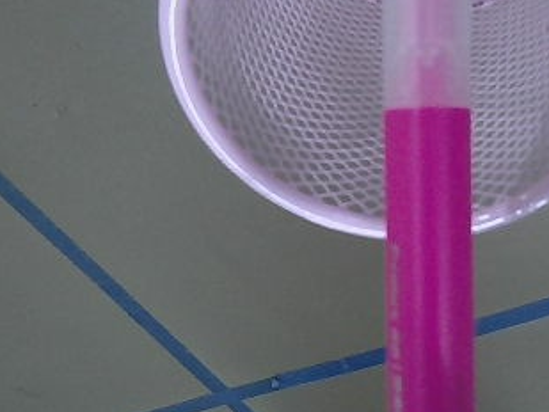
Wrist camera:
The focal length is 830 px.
The scene depth at the point at (114, 297) is 0.379 m.
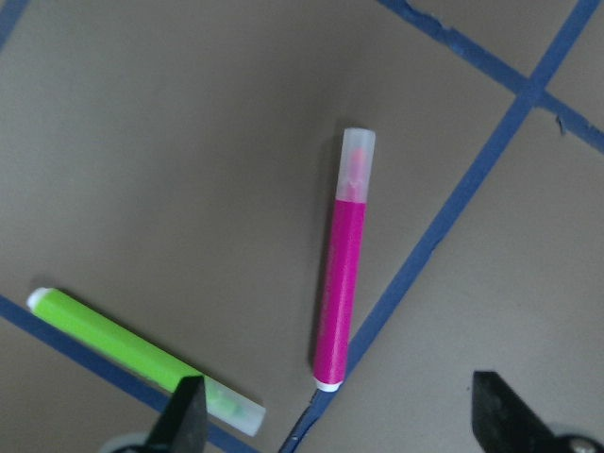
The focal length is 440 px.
The scene depth at the point at (329, 394) is 0.233 m.
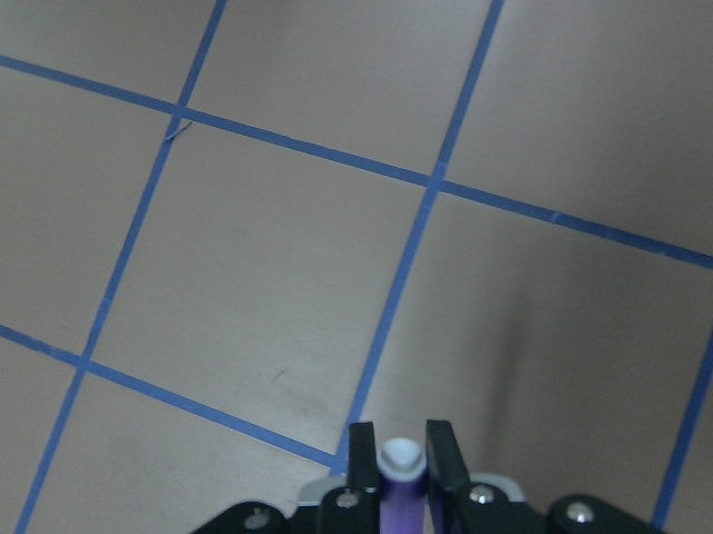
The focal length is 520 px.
The scene depth at the point at (118, 332) is 0.454 m.
